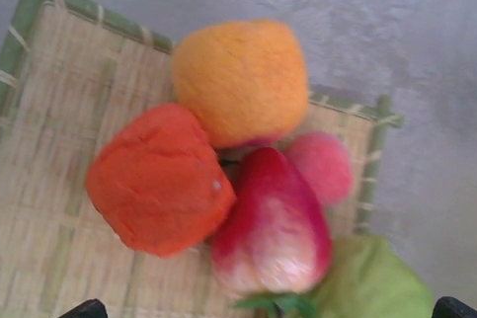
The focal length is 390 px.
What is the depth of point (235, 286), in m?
0.167
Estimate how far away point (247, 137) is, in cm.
17.5
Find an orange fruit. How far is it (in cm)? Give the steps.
Position in the image: (240, 80)
Edges: (174, 92), (306, 73)
Size in pixels = √((306 - 174)² + (92 - 73)²) = 133 px
Actual size ≈ 6.0 cm
Depth = focal length · actual size / size in pixels = 390 · 6.0 / 133 = 17.6 cm
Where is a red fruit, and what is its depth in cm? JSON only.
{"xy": [161, 183], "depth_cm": 14.2}
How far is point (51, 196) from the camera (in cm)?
17.4
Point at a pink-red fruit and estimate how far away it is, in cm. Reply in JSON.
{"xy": [274, 222], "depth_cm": 16.0}
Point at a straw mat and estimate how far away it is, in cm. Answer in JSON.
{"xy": [33, 248], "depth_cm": 16.7}
